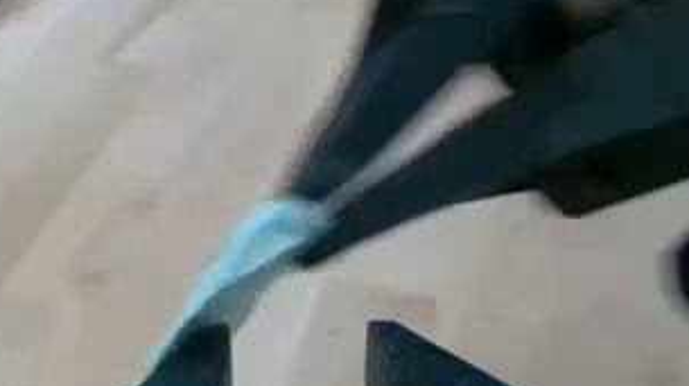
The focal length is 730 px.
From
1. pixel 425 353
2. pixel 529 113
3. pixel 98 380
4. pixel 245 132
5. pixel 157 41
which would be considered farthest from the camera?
pixel 157 41

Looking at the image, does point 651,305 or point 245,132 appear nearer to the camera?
point 651,305

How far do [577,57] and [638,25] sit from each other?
0.034 ft

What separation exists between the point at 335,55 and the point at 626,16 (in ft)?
1.128

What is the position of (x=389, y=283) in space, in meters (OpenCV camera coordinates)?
(0.019, 0.040, 0.330)

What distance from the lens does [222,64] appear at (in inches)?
17.86

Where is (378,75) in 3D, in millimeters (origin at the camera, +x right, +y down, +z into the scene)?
(5, -18, 114)

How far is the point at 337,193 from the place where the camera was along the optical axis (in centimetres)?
11.0

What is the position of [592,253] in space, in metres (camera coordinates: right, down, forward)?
(0.108, 0.028, 0.346)

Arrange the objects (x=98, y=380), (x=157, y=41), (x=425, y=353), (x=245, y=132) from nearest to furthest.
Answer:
(x=425, y=353), (x=98, y=380), (x=245, y=132), (x=157, y=41)

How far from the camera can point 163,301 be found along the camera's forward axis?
317mm

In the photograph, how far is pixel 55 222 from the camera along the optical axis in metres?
0.351

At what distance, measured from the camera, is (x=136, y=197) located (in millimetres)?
366

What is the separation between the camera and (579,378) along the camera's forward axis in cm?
29.8

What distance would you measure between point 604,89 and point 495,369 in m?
0.196

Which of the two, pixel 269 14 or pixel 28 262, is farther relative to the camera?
pixel 269 14

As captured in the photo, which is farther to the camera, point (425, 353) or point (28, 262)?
point (28, 262)

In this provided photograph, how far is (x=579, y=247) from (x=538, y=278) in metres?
0.029

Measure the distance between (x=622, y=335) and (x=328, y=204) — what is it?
24.0 centimetres

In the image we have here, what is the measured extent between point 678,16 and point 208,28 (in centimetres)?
39.7

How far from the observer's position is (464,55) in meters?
0.118

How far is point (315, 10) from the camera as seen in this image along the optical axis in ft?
1.646

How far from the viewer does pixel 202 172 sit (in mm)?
380
